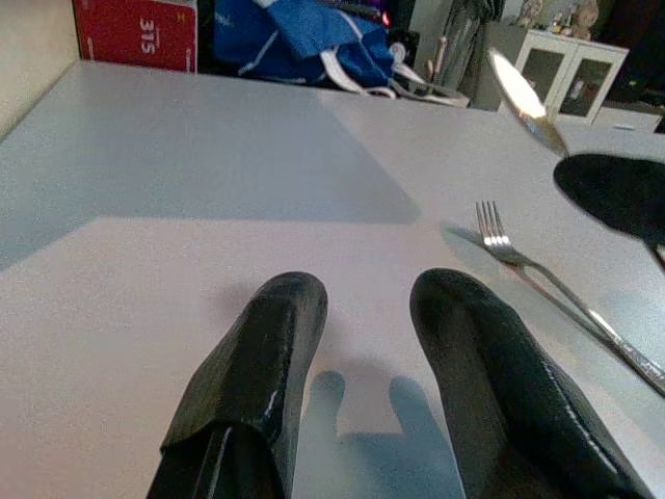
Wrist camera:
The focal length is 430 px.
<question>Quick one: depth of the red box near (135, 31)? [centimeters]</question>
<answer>I'd estimate 56.1 cm.</answer>
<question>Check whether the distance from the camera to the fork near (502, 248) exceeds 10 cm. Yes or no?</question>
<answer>yes</answer>
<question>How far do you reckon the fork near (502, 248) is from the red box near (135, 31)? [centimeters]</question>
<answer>About 55.7 cm apart.</answer>
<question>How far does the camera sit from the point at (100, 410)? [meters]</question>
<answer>0.131 m from the camera.</answer>
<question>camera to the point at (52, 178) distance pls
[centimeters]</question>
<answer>I'd estimate 25.8 cm.</answer>
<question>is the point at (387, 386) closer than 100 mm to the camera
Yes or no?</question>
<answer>no</answer>
